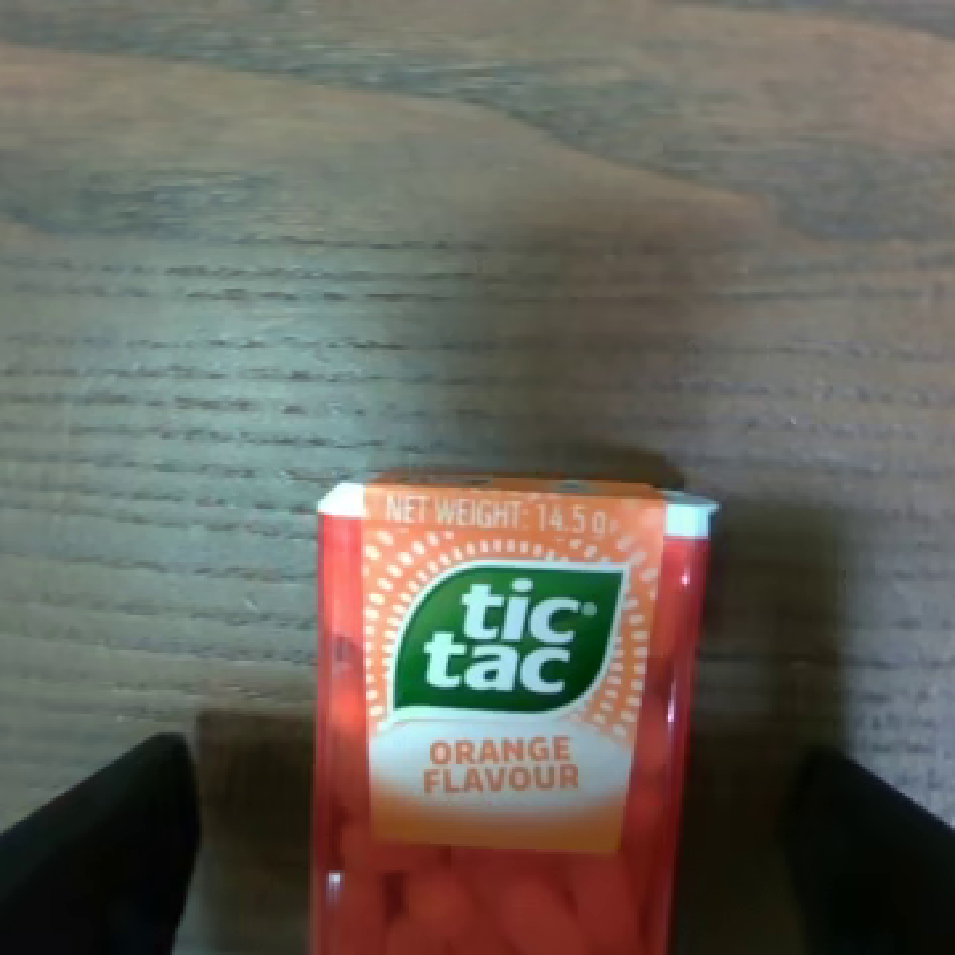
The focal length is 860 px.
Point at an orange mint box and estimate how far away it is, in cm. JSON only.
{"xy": [513, 584], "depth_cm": 8.0}
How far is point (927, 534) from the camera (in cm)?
9.4
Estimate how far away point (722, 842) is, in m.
0.10
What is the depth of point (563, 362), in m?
0.09
